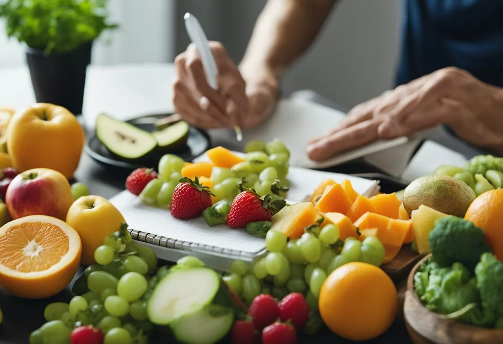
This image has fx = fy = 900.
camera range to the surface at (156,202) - 0.949 meters
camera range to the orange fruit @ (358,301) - 0.761 meters
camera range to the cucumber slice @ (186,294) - 0.757 meters
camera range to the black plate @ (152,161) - 1.107 meters
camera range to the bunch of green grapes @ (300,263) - 0.821 meters
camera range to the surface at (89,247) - 0.856 meters
